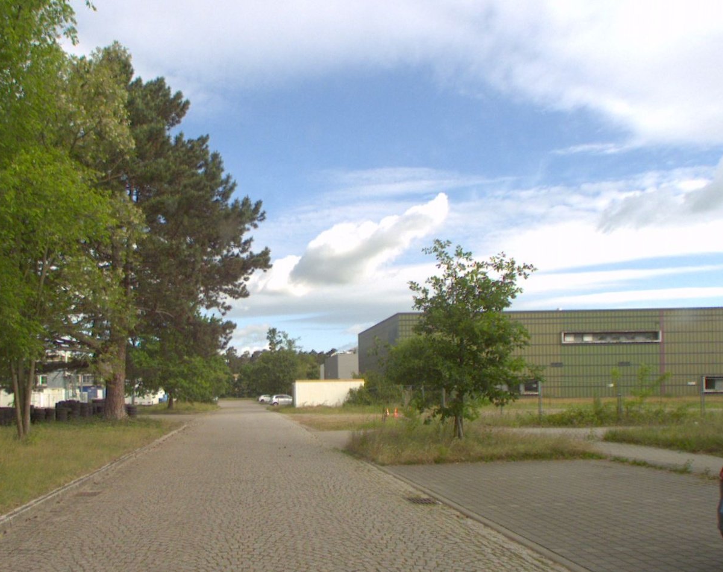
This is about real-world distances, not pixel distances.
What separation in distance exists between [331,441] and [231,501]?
40.1 ft

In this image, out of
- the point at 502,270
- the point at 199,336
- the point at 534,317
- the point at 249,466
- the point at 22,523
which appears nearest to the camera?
the point at 22,523

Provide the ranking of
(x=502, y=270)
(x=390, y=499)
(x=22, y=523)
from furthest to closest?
1. (x=502, y=270)
2. (x=390, y=499)
3. (x=22, y=523)

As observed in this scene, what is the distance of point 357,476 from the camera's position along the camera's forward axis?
11572 mm

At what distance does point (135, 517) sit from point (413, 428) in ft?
38.6

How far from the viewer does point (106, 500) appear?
26.9 feet

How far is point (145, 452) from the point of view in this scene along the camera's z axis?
52.6 feet

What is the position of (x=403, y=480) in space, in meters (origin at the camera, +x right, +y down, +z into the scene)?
(0.79, 3.69, 11.37)

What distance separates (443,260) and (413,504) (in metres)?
8.41

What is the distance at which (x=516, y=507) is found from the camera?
8.75 meters

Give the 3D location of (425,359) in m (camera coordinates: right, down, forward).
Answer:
(1.48, 1.87, 15.53)

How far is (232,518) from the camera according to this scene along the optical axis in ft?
22.8

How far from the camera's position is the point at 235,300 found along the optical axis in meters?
29.1

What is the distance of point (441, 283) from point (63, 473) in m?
10.9

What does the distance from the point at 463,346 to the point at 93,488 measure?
1003cm

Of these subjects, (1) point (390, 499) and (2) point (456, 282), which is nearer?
(1) point (390, 499)

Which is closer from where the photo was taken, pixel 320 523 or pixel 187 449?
pixel 320 523

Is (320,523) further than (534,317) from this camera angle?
No

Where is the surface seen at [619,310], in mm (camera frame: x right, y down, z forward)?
(27171, 3354, 74303)

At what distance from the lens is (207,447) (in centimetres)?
1707

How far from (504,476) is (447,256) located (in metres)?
6.47

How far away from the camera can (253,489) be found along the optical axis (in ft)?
30.1

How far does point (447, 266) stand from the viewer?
54.2 ft
